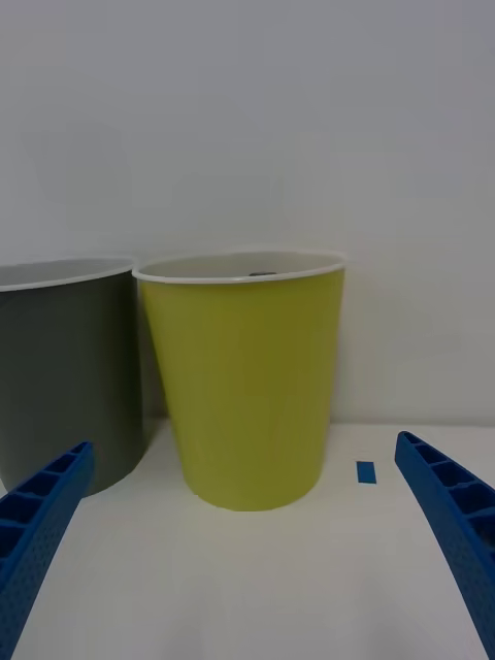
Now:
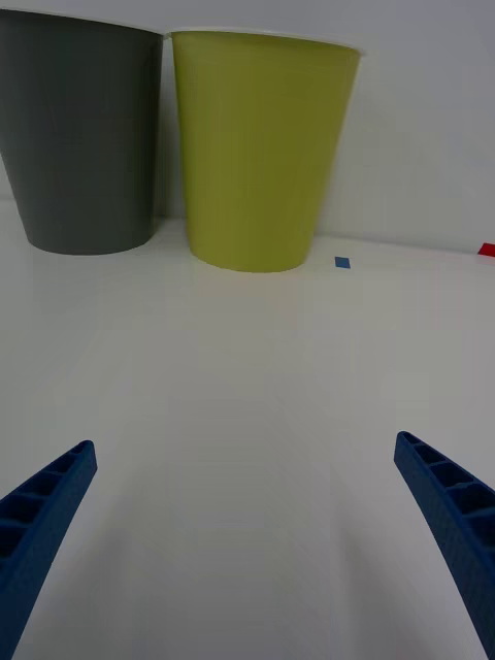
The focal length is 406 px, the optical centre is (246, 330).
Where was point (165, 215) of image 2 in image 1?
[164, 412]
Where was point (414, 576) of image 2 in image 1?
out of view
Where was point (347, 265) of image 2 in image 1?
[370, 476]
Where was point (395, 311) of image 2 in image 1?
[444, 576]
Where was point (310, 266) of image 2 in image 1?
[327, 487]
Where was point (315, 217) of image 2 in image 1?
[322, 432]
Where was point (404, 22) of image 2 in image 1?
[390, 210]
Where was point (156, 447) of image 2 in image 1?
out of view
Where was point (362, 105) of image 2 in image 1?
[361, 289]
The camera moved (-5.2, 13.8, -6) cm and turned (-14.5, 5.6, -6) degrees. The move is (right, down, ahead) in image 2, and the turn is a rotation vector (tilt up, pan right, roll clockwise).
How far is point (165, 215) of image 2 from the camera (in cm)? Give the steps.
In image 1: (164, 412)
Lens distortion: small
Without the rotation = (164, 412) rotated by (14.5, -5.6, 6) degrees = (120, 298)
Parallax in y = 298 - 215 = 83 px
Pixels from centre = 298 - 330 = -32 px
Depth = (focal length * move down - pixels from centre * move ahead) / parallax = (406 * 13.8 - (-32) * (-6)) / 83 = (5602.8 - 192) / 83 = 5410.8 / 83 = 65.2 cm
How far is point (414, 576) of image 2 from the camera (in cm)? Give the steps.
In image 1: out of view, so can't triangulate
Depth by eye: about 18.9 cm
